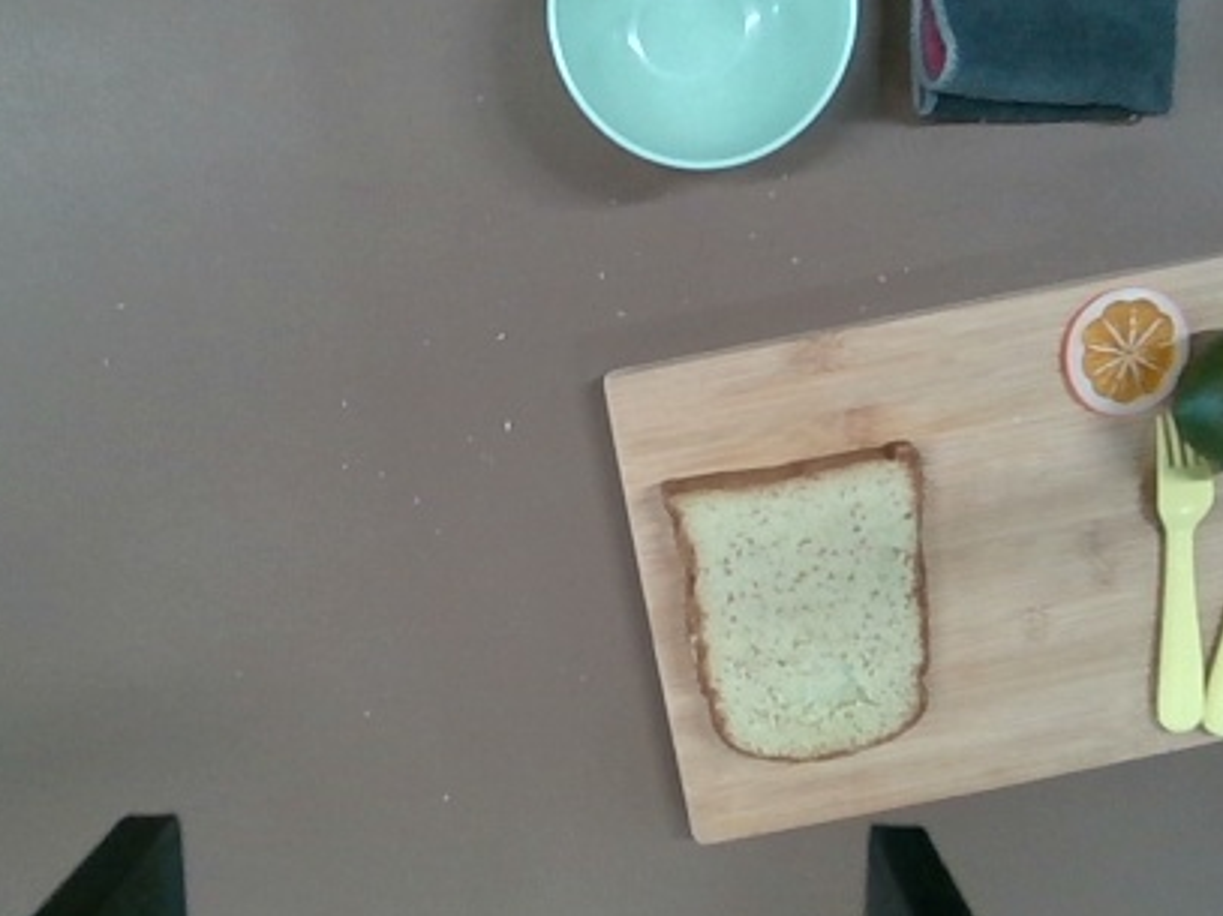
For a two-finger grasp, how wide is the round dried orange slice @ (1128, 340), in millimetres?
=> 55 mm
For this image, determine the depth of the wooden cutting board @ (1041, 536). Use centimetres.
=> 54.0 cm
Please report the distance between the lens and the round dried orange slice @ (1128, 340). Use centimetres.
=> 51.5 cm
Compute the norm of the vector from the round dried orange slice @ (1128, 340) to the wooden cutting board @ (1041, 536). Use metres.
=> 0.097 m
